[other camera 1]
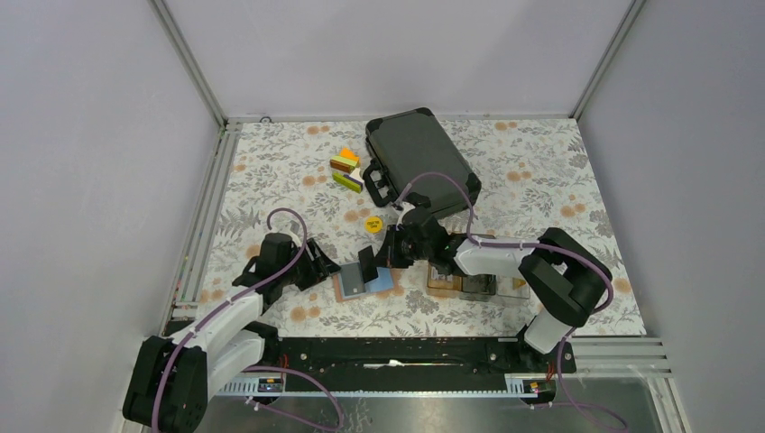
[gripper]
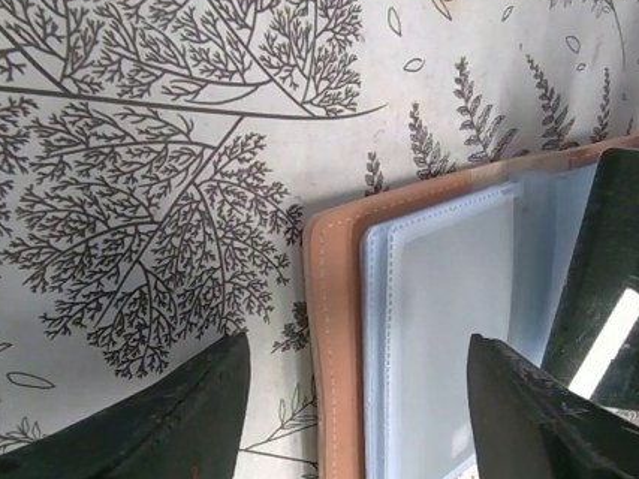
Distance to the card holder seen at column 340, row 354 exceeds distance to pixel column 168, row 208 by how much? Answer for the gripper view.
28 mm, approximately.
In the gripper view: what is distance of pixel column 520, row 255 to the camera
Looks like 191 mm.
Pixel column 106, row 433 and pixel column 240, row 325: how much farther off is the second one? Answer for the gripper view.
64 mm more distance.
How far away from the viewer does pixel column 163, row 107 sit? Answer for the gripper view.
It's roughly 128 mm from the lens.
